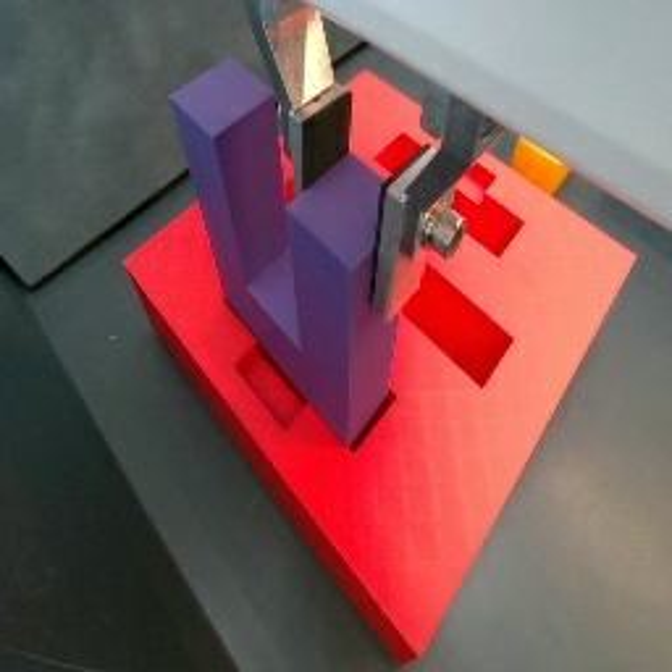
<question>Pixel (626, 455) closer than pixel (387, 234)?</question>
<answer>No.</answer>
<question>Pixel (379, 534) closer than pixel (481, 192)?</question>
<answer>Yes.</answer>
<question>Pixel (227, 122) closer than pixel (460, 523)?</question>
<answer>Yes.</answer>
<question>Depth to pixel (203, 479), please. (Unit: centimeters) Answer in a sentence.</question>
<answer>Its depth is about 24.9 centimetres.</answer>
<question>Distance from pixel (227, 122) to pixel (626, 455)? (Unit: centimeters) Tell me briefly.</question>
<answer>Looks like 27.4 centimetres.</answer>
<question>Estimate the real-world distance between pixel (379, 534) and pixel (460, 523). (Unit: centimeters) Tell me briefly.</question>
<answer>3.7 centimetres</answer>
<question>How far from pixel (481, 192) is pixel (387, 234)? (Unit: centimeters) Tell me briefly.</question>
<answer>Looks like 20.6 centimetres.</answer>
